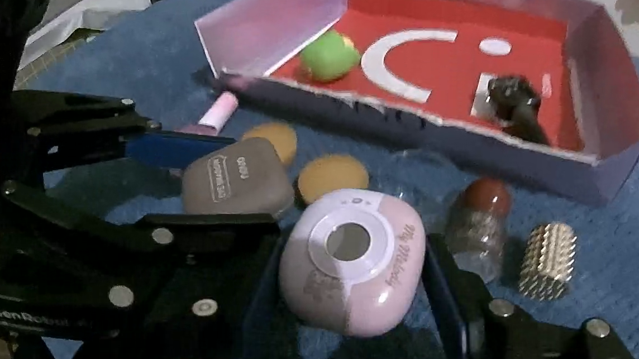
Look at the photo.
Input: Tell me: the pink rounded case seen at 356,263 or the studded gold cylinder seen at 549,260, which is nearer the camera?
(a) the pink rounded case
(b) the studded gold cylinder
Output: (a) the pink rounded case
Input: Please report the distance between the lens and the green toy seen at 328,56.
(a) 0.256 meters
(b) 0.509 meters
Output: (a) 0.256 meters
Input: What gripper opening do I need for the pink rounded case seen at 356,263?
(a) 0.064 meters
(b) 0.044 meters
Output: (b) 0.044 meters
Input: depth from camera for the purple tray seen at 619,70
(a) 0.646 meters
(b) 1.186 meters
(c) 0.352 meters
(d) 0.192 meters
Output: (d) 0.192 meters
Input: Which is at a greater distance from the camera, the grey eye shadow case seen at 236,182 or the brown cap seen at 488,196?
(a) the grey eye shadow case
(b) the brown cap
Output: (b) the brown cap
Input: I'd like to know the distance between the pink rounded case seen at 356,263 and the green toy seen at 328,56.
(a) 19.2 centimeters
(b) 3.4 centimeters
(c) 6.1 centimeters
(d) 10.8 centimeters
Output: (a) 19.2 centimeters
